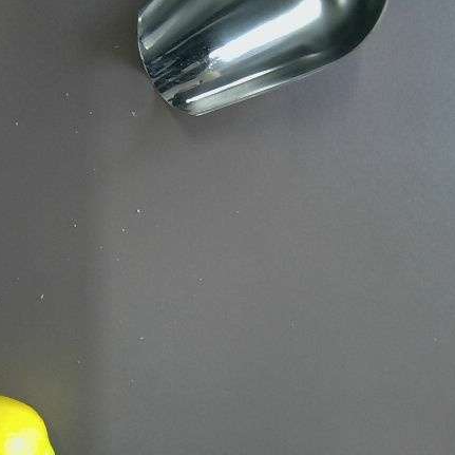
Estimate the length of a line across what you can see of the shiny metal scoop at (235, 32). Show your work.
True span ≈ 13.6 cm
Edge pixels: (137, 32), (370, 32)
Span in the image = 370 - 137 = 233 px
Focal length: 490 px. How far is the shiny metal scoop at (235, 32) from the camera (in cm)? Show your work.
Depth = focal length · true span / span in the image = 490 · 13.6 / 233 = 28.6 cm
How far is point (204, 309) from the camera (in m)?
0.33
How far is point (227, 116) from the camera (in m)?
0.32
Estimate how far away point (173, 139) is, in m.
0.32
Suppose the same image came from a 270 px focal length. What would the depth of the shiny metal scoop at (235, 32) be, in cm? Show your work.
Depth = focal length · true span / span in the image = 270 · 13.6 / 233 = 15.8 cm
